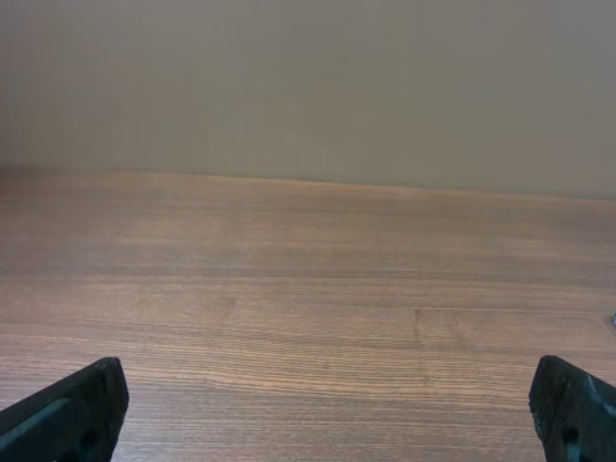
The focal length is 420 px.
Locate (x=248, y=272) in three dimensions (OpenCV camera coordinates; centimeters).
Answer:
(-6.0, 4.2, 42.4)

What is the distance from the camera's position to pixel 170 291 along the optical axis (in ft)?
1.296

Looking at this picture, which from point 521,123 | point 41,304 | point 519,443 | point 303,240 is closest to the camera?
point 519,443

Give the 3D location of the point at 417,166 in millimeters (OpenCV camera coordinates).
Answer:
(164, -97, 615)

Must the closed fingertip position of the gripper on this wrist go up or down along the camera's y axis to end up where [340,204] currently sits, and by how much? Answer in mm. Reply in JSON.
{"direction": "up", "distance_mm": 70}

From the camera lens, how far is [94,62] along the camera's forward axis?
1.873 feet

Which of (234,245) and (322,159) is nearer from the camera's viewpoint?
(234,245)

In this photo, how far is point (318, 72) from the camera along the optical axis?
55.9 cm

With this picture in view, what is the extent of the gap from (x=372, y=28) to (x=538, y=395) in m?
0.528

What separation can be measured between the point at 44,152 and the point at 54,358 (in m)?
0.432

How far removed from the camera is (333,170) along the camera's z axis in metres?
0.628

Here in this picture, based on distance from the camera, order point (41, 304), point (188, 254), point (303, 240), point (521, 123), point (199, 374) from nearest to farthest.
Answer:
1. point (199, 374)
2. point (41, 304)
3. point (188, 254)
4. point (303, 240)
5. point (521, 123)

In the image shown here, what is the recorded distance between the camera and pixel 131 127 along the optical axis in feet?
2.013

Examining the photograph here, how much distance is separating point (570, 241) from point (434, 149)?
0.723 ft

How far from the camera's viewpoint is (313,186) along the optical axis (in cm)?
61.2

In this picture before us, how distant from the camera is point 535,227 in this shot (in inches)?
20.74

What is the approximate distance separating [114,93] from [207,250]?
29.6 centimetres

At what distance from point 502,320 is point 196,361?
0.877 feet

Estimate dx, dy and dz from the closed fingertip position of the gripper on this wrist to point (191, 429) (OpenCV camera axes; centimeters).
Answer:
(-8.0, 9.5, 17.9)

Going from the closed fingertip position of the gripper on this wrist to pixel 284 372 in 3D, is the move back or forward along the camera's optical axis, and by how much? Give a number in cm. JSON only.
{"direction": "forward", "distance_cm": 22.0}

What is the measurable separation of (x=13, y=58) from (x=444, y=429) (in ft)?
2.220

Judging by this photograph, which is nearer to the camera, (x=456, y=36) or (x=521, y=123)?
(x=456, y=36)

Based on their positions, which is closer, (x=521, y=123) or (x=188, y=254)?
(x=188, y=254)

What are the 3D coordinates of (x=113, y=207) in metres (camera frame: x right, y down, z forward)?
(-0.245, -0.030, 0.540)

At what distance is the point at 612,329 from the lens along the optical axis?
362 mm

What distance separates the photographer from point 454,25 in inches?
20.37

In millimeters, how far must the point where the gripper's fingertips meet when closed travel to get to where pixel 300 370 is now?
234
